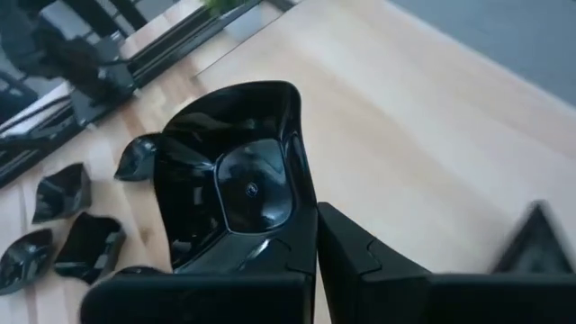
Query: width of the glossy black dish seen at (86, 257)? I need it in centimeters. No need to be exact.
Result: 8
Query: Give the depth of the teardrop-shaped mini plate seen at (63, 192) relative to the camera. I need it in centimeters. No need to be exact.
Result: 46
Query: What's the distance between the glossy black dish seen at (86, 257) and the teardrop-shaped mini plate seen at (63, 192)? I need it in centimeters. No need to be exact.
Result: 14
